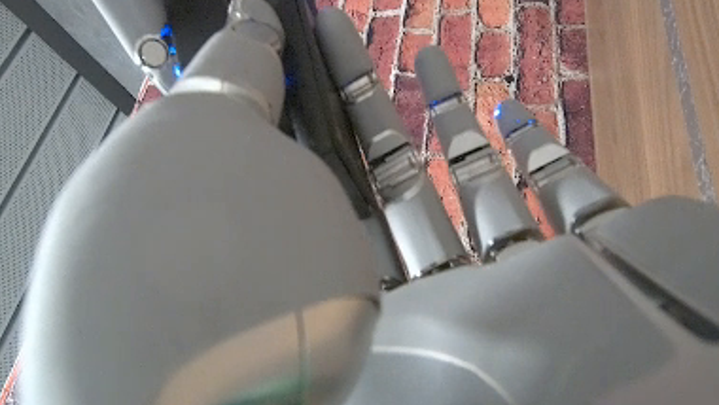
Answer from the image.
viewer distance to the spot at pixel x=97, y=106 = 148.7 cm
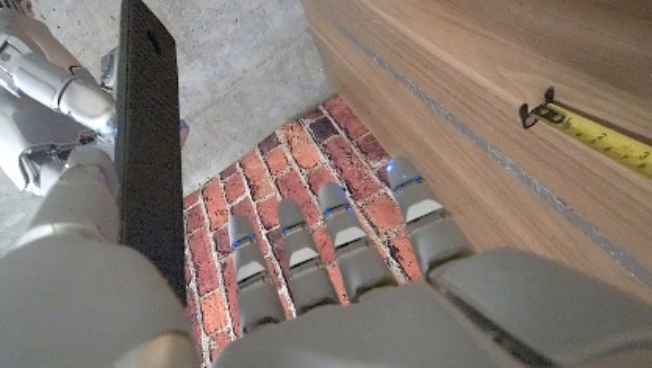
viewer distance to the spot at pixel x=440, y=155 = 54.9 cm
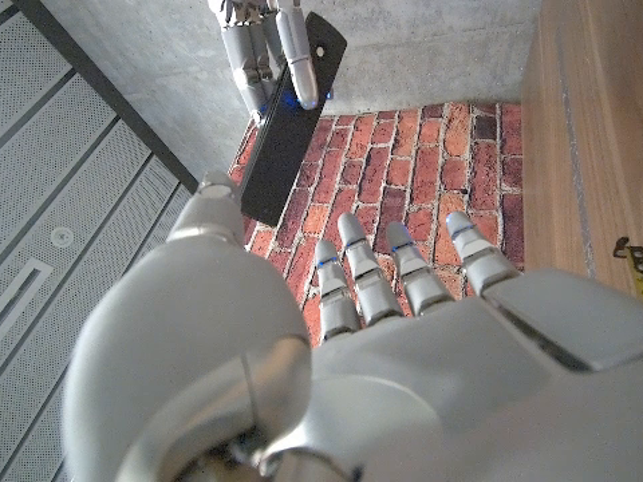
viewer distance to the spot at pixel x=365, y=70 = 90.7 cm
